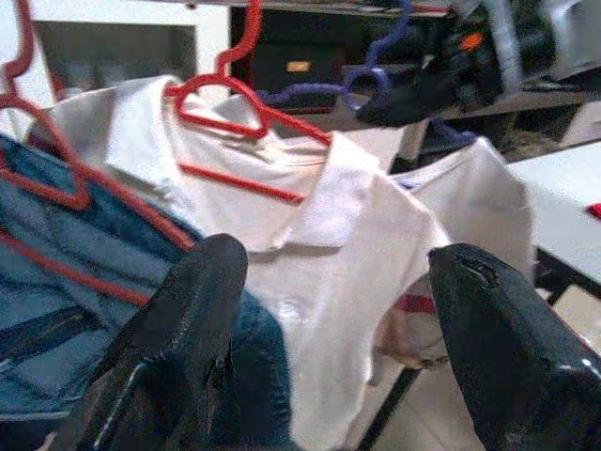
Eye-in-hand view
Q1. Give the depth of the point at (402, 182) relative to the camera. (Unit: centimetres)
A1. Around 39.9 centimetres.

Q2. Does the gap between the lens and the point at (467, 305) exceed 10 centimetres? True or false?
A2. False

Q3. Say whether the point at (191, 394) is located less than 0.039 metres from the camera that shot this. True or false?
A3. False

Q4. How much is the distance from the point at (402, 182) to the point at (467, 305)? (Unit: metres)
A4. About 0.331 metres.

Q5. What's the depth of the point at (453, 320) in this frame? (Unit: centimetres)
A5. I'd say 8.8 centimetres.

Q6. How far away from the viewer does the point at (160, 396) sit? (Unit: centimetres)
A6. That's 6.1 centimetres.

